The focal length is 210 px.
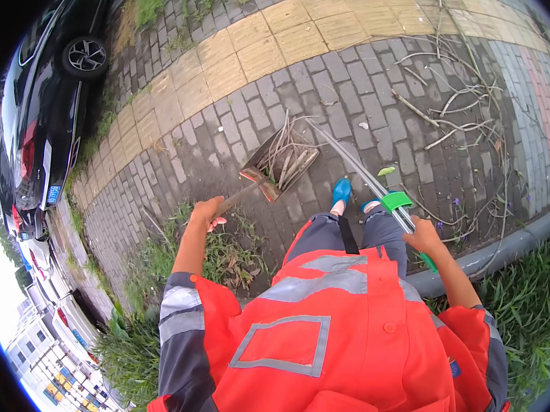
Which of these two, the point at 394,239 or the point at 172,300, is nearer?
the point at 172,300

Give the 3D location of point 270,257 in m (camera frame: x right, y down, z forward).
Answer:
(-0.032, 0.348, 1.399)

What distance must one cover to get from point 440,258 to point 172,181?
1.626 metres

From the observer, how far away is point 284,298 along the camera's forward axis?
29.5 centimetres

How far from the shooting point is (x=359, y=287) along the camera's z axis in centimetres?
26.4

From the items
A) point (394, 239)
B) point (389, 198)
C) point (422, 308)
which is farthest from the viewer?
point (394, 239)

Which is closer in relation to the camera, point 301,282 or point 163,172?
point 301,282

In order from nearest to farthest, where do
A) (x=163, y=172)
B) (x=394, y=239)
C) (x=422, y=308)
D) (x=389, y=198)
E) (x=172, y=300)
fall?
(x=422, y=308)
(x=172, y=300)
(x=389, y=198)
(x=394, y=239)
(x=163, y=172)

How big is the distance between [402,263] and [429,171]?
76.3 centimetres

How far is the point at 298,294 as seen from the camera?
0.991ft

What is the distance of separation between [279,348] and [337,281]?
5.07 inches

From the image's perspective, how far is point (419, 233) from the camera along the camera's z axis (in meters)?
0.409

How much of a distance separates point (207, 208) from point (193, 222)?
0.054 m

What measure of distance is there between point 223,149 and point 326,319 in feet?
4.036

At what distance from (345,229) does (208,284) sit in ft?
1.202

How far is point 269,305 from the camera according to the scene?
0.284 metres

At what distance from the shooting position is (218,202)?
502 mm

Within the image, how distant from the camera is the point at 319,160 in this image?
1.130m

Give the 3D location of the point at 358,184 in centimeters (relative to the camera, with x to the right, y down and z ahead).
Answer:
(46.0, -11.9, 110.3)

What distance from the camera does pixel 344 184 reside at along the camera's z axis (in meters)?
1.099

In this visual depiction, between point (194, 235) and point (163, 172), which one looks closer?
point (194, 235)

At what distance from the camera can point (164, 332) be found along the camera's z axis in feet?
0.800

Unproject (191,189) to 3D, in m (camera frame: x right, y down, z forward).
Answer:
(-0.602, -0.122, 1.440)
